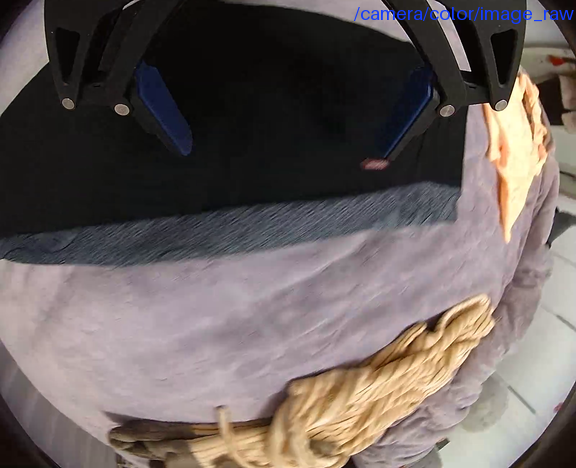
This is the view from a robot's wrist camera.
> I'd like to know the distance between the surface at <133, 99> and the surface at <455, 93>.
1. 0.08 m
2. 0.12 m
2
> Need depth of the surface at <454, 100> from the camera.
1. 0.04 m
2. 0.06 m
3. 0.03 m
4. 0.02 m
2
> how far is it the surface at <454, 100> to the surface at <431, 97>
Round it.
0.01 m.
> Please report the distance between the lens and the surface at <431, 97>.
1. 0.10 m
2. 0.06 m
2
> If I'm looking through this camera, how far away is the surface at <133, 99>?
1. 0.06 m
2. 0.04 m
1
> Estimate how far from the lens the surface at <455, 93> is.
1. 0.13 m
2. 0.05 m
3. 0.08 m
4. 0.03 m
2
